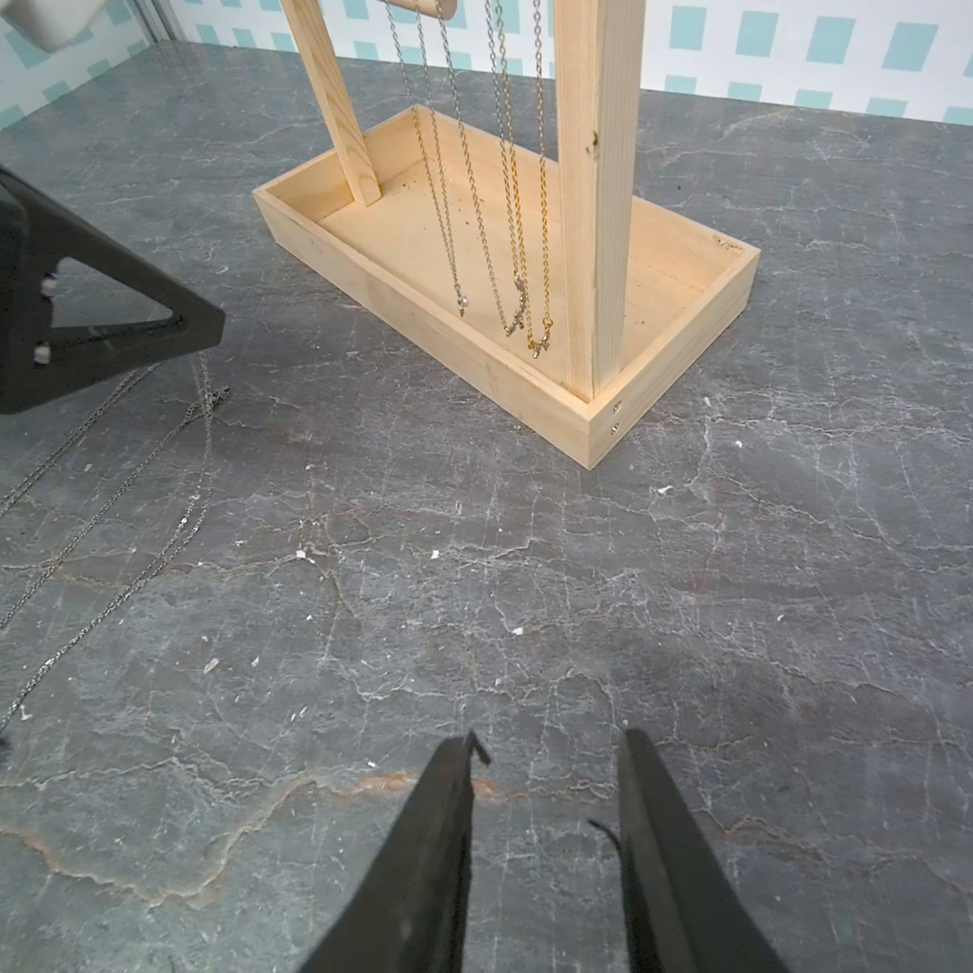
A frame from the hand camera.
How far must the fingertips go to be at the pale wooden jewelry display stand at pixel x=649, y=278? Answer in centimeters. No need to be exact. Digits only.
32

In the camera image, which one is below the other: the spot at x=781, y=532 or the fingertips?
the fingertips

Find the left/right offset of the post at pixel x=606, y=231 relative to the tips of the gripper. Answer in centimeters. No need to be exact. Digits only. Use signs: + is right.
2

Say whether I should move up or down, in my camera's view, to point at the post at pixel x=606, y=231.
up

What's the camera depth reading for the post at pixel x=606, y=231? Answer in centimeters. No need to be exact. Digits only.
20

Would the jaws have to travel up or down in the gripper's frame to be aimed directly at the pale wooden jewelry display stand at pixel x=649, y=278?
up

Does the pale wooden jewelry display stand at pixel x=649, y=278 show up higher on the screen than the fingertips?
yes

